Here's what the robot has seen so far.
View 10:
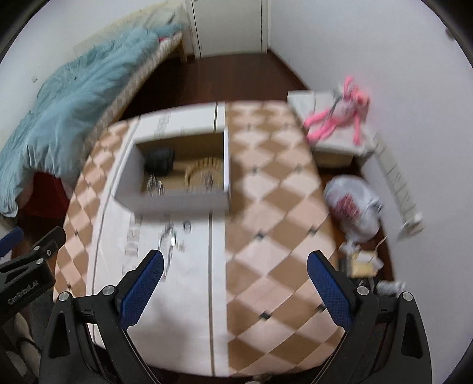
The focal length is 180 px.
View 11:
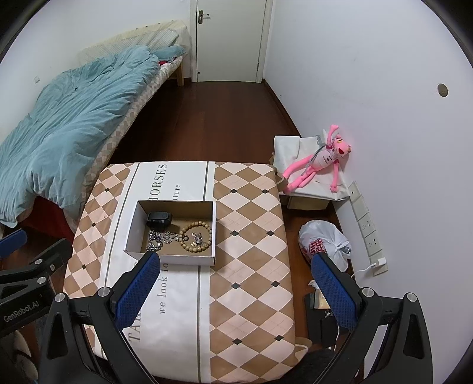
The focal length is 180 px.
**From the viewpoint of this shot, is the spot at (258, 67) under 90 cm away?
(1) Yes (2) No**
(2) No

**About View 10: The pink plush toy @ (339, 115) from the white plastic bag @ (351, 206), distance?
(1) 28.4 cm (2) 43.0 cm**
(2) 43.0 cm

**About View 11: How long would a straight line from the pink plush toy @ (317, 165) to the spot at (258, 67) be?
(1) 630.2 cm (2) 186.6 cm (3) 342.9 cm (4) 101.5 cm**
(2) 186.6 cm

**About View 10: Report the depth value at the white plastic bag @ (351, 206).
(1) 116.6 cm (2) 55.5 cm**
(2) 55.5 cm

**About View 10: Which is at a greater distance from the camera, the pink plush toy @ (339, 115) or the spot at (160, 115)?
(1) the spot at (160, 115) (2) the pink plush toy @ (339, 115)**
(2) the pink plush toy @ (339, 115)

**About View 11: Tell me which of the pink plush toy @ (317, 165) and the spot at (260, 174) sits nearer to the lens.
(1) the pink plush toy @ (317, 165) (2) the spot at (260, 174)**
(2) the spot at (260, 174)

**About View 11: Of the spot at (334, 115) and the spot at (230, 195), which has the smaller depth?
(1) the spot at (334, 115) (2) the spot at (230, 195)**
(2) the spot at (230, 195)

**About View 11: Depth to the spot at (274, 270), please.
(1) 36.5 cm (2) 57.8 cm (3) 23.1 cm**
(1) 36.5 cm

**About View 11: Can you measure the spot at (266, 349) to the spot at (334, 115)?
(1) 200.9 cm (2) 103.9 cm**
(2) 103.9 cm

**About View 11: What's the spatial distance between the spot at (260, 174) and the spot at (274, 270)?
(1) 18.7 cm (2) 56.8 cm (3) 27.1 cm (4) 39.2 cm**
(3) 27.1 cm

